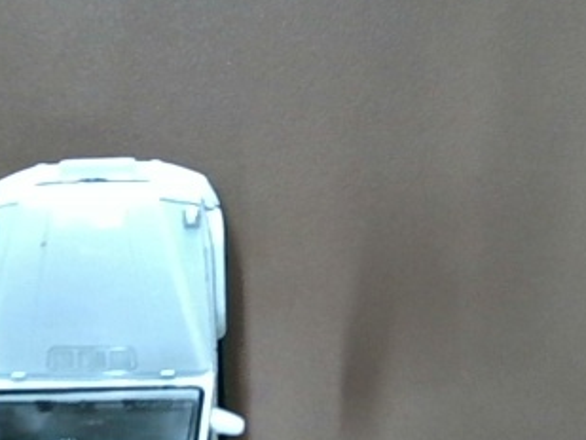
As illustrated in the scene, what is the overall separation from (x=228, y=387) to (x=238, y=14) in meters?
0.084

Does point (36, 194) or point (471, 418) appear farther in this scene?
point (471, 418)

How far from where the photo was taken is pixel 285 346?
0.170m

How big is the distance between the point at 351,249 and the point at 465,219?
1.02 inches

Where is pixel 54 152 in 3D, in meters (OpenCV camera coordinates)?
(-0.053, -0.015, 0.160)

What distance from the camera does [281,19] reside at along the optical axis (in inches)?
6.36

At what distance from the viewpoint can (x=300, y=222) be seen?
16.7 cm

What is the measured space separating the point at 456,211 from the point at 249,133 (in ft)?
0.161

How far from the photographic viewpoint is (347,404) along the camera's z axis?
0.568 ft

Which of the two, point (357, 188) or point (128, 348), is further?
point (357, 188)

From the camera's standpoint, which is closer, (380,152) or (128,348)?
(128,348)

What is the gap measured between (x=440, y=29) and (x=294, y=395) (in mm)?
88

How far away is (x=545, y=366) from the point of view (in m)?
0.176

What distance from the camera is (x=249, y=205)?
165 mm

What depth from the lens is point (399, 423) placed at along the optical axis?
175 millimetres

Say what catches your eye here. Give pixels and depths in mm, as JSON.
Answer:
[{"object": "jeep", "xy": [97, 306], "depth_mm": 135}]

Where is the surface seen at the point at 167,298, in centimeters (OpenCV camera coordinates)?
(-2.4, 1.5, 13.8)

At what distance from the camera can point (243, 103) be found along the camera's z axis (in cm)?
16.3
